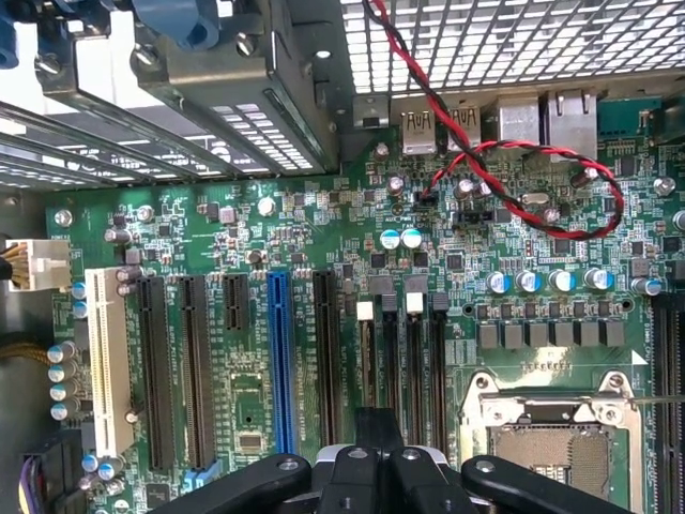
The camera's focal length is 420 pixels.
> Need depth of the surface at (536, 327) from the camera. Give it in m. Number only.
0.177
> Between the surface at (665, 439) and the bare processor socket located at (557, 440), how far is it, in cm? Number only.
4.3
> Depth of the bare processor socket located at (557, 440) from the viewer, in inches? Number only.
7.2
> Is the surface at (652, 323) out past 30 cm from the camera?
no
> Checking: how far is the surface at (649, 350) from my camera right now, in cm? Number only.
18.0
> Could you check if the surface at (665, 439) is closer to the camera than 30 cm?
yes
